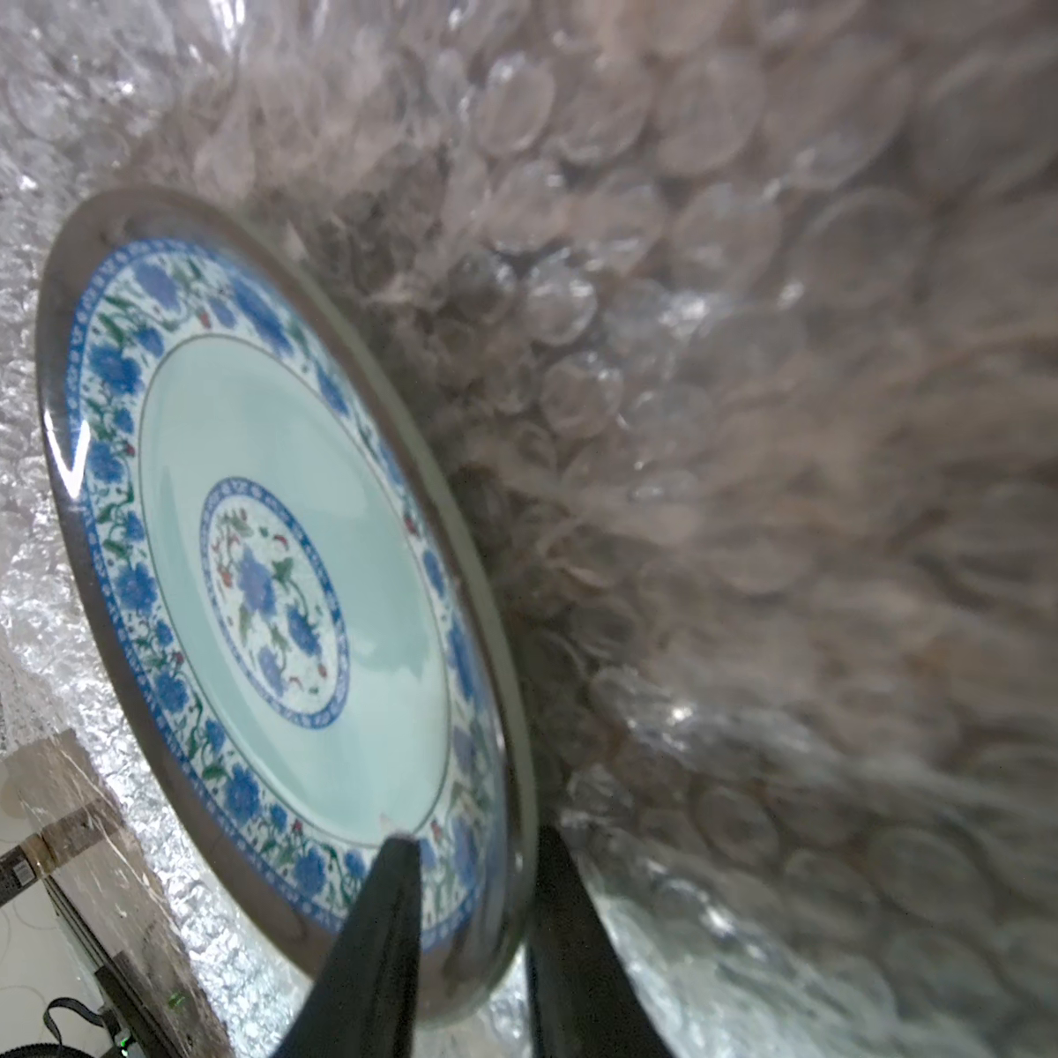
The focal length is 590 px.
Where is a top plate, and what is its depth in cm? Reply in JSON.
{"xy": [281, 578], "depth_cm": 12.1}
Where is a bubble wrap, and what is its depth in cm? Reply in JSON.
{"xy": [834, 306], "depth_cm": 5.2}
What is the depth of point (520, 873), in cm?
7.9
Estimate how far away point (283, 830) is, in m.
0.150
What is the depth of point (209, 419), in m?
0.119
